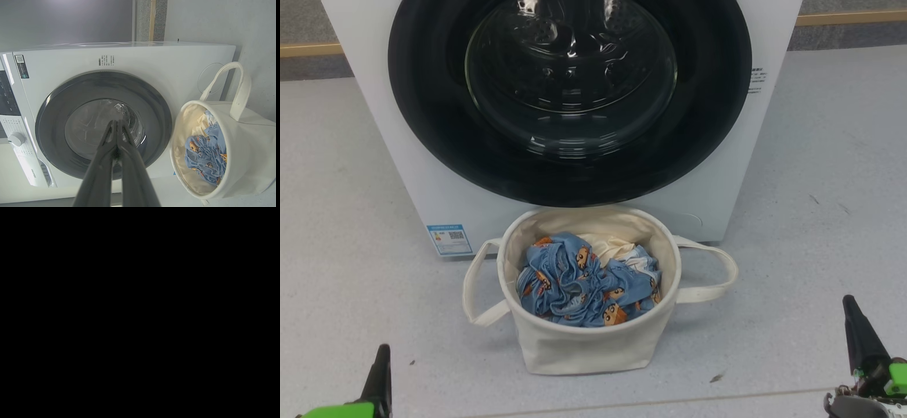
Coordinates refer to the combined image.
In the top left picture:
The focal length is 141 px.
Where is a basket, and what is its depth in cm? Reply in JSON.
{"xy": [253, 160], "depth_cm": 31.6}
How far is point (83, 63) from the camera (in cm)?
40.8
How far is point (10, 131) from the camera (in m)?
0.480
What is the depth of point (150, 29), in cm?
96.9
